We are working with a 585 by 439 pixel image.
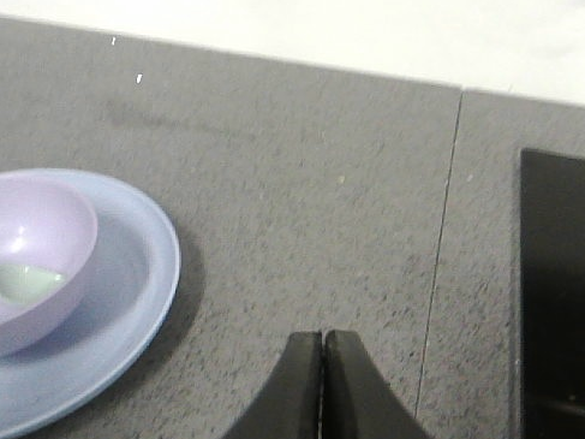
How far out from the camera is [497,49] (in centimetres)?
60.3

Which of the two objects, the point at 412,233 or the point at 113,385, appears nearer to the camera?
the point at 113,385

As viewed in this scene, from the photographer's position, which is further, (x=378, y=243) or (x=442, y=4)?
(x=442, y=4)

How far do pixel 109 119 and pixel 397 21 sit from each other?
0.30 m

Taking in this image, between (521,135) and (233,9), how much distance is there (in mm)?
330

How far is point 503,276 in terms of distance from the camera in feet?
1.40

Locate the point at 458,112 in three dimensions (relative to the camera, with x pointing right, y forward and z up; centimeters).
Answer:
(16.8, 59.7, 10.8)

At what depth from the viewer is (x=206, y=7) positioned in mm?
659

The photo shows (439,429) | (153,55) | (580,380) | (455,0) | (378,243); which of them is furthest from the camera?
(153,55)

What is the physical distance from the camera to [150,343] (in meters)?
0.38

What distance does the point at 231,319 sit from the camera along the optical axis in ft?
1.30

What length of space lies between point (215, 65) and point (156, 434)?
0.45 metres

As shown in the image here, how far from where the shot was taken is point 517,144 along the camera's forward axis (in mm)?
556

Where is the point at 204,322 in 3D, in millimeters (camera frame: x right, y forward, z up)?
(-57, 394, -68)

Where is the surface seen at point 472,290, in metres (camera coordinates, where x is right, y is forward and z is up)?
(0.127, 0.414, -0.050)

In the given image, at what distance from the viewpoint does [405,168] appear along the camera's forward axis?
525 millimetres

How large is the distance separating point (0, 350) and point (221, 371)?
0.12 m

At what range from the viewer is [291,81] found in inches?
25.35

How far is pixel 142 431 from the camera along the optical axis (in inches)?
13.26

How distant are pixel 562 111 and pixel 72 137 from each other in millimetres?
482

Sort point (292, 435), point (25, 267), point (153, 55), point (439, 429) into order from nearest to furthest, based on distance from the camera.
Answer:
point (292, 435), point (439, 429), point (25, 267), point (153, 55)

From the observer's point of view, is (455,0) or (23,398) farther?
(455,0)

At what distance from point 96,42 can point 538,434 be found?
0.62 m
